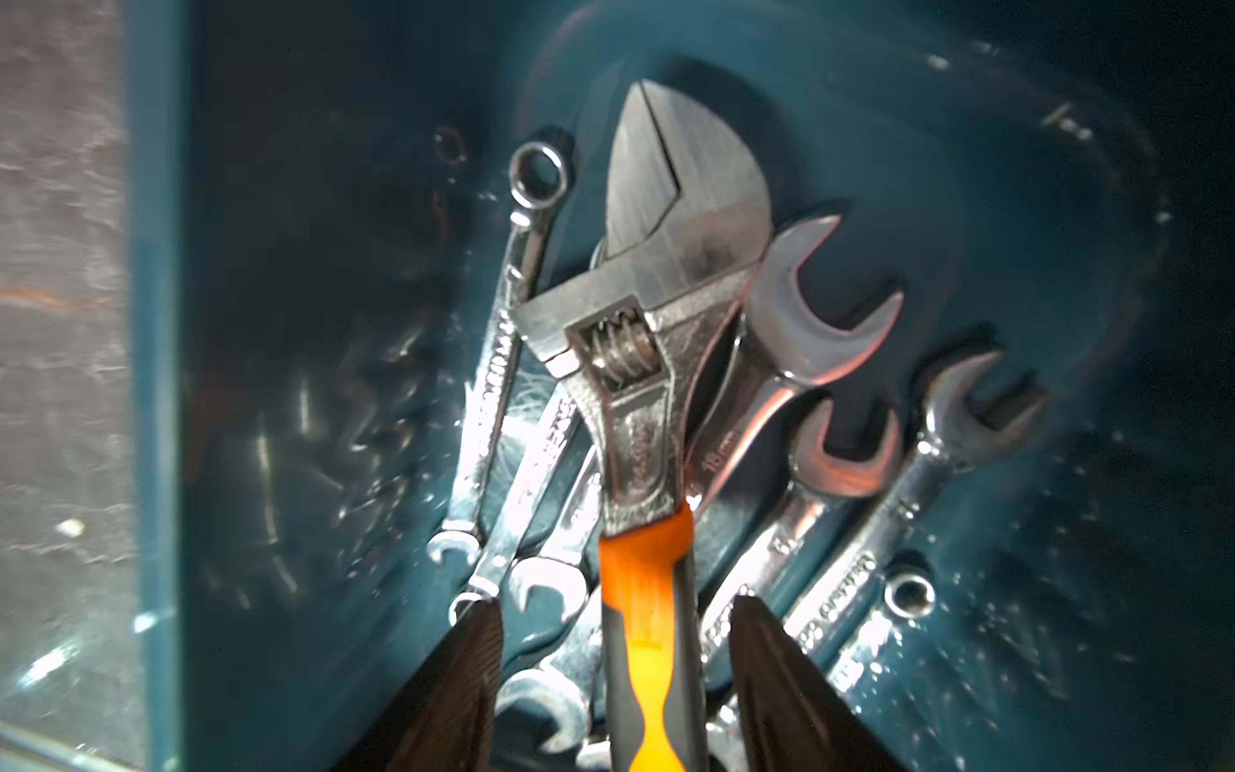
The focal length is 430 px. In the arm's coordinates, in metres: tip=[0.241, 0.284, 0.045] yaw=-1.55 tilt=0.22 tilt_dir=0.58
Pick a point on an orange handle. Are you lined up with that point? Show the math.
Orange handle: at (653, 706)
Spot straight below the gripper: (613, 628)
Error right in the picture ~ 0.010 m
Error up in the picture ~ -0.014 m
Picture right, in the arm's axes = (cos(yaw), sin(yaw)) = (cos(-1.55), sin(-1.55)) = (0.021, -1.000)
Picture up, in the arm's axes = (-sin(yaw), cos(yaw)) = (1.000, 0.021)
Move = error right * picture right + error up * picture up = 0.010 * (0.021, -1.000) + (-0.014) * (1.000, 0.021) = (-0.014, -0.010) m
New position = tip + move = (0.241, 0.284) + (-0.014, -0.010) = (0.227, 0.274) m
Distance to move = sqrt((-0.014)**2 + (-0.010)**2) = 0.017 m
Lined up (within 0.02 m)? 0.017 < 0.02, so yes
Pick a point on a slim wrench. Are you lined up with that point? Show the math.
Slim wrench: at (534, 210)
Spot straight below the gripper: (613, 628)
Error right in the picture ~ -0.022 m
Error up in the picture ~ 0.082 m
Picture right, in the arm's axes = (cos(yaw), sin(yaw)) = (cos(-1.55), sin(-1.55)) = (0.021, -1.000)
Picture up, in the arm's axes = (-sin(yaw), cos(yaw)) = (1.000, 0.021)
Move = error right * picture right + error up * picture up = -0.022 * (0.021, -1.000) + 0.082 * (1.000, 0.021) = (0.082, 0.024) m
New position = tip + move = (0.241, 0.284) + (0.082, 0.024) = (0.323, 0.308) m
Distance to move = sqrt(0.082**2 + 0.024**2) = 0.085 m
Lined up (within 0.02 m)? 0.085 >= 0.02, so no
